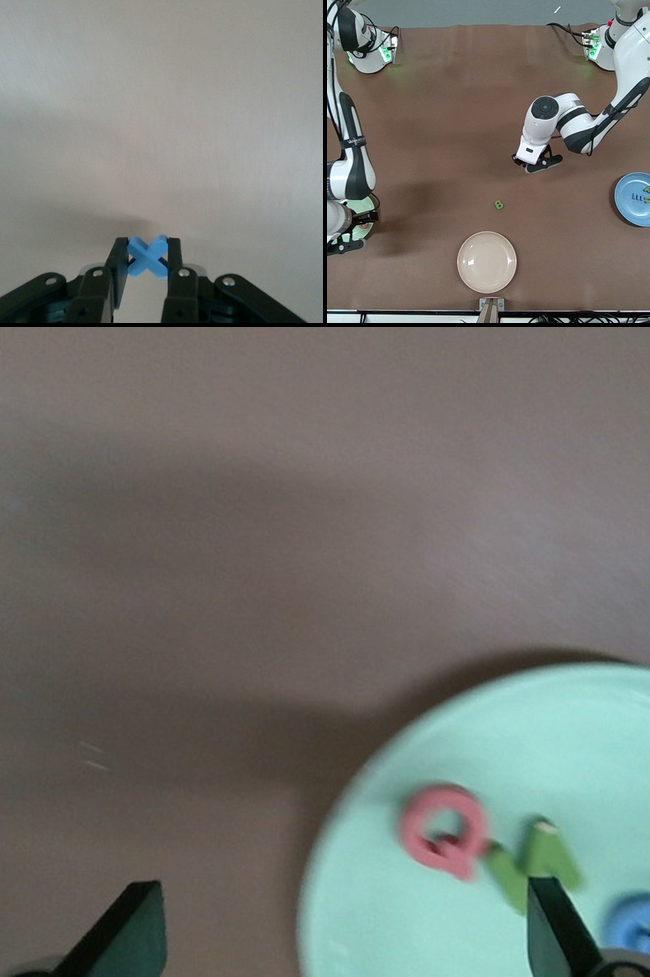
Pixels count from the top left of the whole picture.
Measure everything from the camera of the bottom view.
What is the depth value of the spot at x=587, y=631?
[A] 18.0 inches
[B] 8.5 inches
[B]

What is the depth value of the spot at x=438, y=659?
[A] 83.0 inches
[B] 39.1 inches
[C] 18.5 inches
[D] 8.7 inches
[D]

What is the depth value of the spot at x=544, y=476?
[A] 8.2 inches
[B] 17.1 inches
[A]

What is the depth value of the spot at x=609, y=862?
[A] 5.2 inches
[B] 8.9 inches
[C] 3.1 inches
[B]

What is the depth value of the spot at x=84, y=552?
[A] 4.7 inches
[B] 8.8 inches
[B]

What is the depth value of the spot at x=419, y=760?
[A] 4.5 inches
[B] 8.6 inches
[B]

